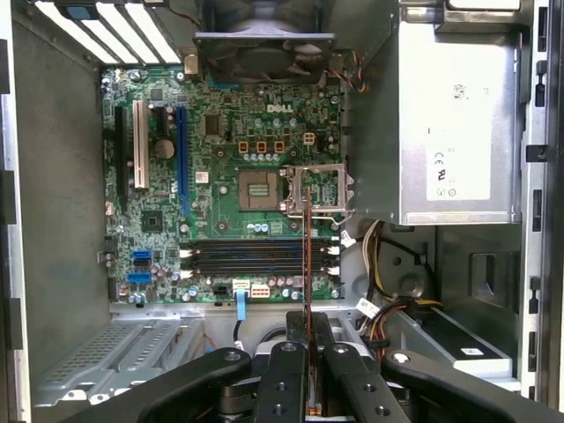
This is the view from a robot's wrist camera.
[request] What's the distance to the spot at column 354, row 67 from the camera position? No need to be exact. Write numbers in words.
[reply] thirty centimetres
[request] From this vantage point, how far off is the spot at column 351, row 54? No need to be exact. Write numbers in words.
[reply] thirty centimetres
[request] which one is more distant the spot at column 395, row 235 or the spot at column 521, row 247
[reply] the spot at column 395, row 235
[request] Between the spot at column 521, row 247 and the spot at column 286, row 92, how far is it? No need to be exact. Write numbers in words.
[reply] twenty-five centimetres
